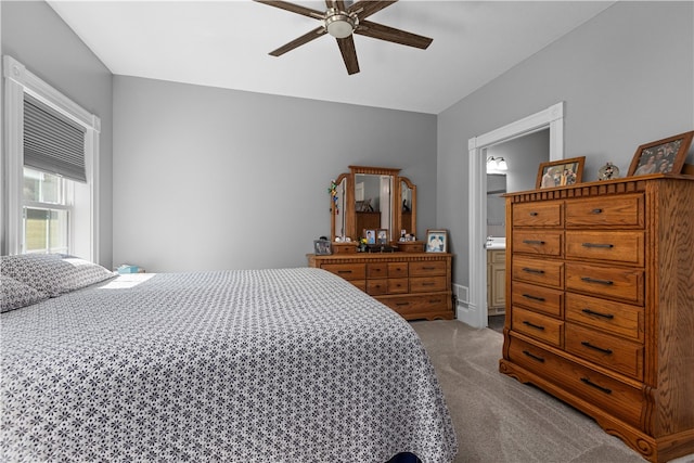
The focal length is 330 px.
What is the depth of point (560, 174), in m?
2.471
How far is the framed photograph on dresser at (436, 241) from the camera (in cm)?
415.2
